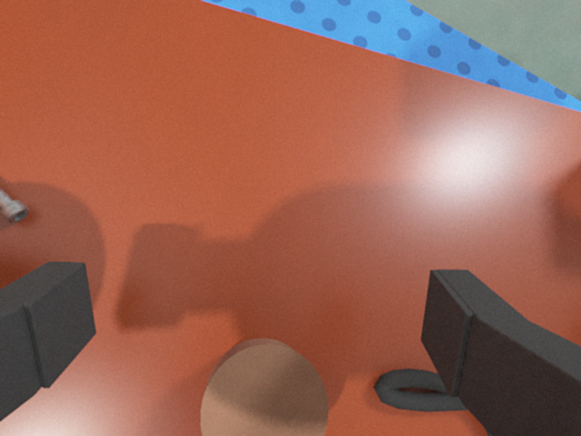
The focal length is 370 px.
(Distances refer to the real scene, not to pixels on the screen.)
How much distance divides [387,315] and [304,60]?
0.122 m

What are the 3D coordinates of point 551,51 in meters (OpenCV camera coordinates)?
(0.352, -0.225, 0.506)

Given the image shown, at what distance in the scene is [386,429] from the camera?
0.147m

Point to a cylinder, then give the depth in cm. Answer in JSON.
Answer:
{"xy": [264, 393], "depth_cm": 12.2}

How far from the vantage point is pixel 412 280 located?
6.39 inches

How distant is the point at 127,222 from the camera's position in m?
0.149

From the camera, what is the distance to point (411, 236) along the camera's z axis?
16.7 cm

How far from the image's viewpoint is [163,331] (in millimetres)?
142

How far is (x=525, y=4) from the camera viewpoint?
1.539ft

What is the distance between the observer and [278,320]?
15.0 cm

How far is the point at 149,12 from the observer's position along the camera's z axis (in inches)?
6.71

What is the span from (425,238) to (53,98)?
0.555 feet

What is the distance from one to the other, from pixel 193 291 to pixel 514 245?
0.145 meters

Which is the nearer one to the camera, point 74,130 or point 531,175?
point 74,130

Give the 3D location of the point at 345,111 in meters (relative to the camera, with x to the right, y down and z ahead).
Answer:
(0.026, -0.050, 0.175)

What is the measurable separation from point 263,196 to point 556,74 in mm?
572

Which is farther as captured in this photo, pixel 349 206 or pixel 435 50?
pixel 435 50

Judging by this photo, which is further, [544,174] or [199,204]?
[544,174]
